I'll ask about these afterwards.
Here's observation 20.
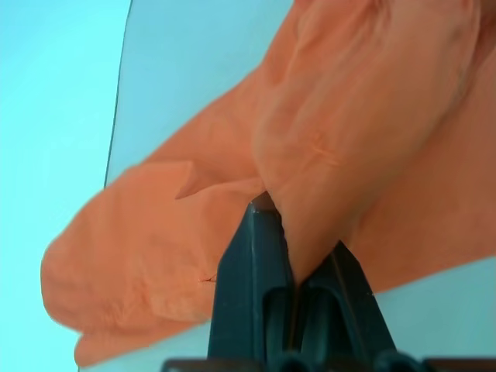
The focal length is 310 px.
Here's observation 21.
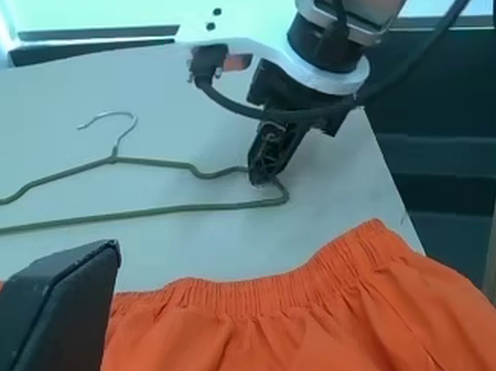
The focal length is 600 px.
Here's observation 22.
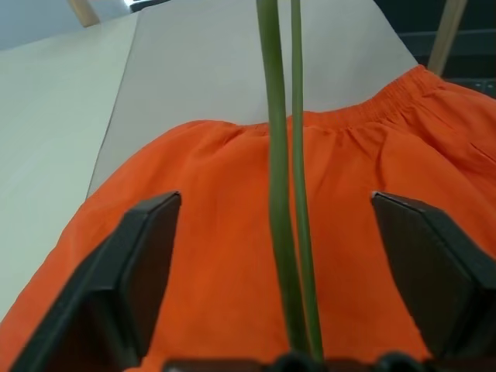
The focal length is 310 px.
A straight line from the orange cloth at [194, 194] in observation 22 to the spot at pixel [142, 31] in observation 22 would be 38.7 centimetres long.
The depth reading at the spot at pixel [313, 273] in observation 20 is 6.4 centimetres.
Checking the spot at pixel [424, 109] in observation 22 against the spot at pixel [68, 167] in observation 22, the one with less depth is the spot at pixel [424, 109] in observation 22.
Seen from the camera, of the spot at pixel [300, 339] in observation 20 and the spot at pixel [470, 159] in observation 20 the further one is the spot at pixel [470, 159] in observation 20.
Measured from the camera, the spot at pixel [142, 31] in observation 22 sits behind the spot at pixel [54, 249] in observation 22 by 26.3 centimetres.
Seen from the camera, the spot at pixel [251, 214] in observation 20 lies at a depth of 6.9 centimetres.
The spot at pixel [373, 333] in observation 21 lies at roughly 30.0 centimetres from the camera.
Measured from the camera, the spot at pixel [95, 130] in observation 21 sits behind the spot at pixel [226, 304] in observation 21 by 24.4 centimetres.
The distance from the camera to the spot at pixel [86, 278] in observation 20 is 16.6 centimetres.
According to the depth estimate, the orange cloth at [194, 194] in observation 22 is 21.1 centimetres from the camera.
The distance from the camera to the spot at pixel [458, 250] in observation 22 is 6.8 centimetres.
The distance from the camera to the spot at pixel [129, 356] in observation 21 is 30.4 centimetres.
